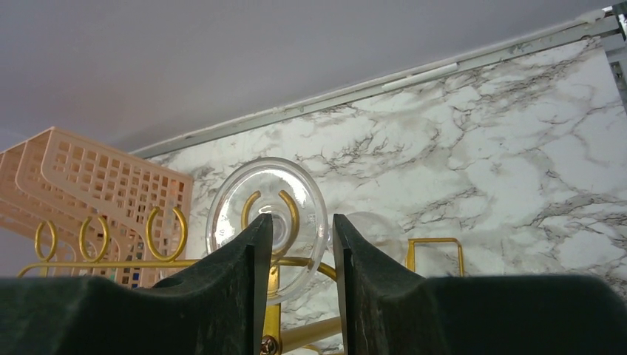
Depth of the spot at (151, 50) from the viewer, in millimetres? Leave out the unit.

501

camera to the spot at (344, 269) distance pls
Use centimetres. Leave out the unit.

10.4

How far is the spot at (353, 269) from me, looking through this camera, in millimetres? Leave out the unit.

88

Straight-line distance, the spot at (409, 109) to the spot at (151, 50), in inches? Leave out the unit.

16.5

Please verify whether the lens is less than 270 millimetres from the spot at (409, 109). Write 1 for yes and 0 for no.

0

